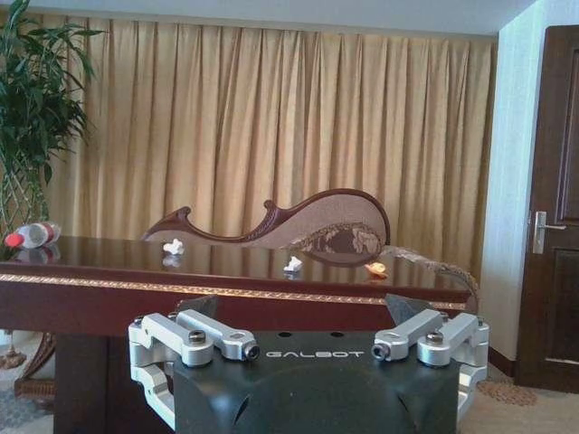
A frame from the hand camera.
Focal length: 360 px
Q1. Need depth of the spot at (454, 191) from the camera.
A1. around 2.91 metres

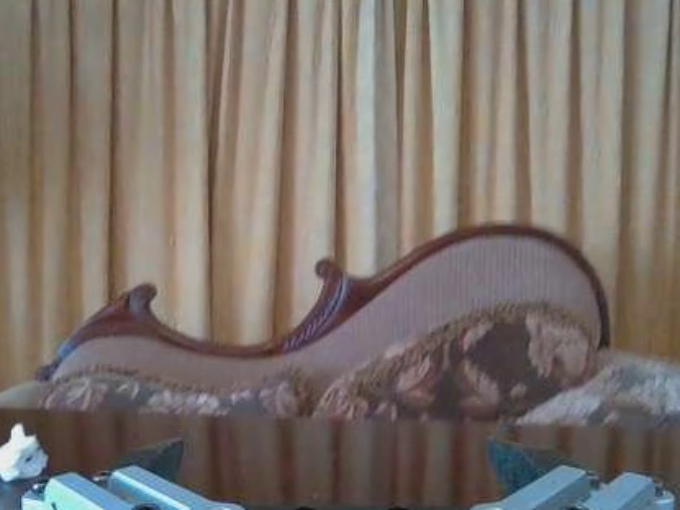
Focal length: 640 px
Q2. Need depth of the spot at (303, 122) from the camera.
A2. around 2.44 metres

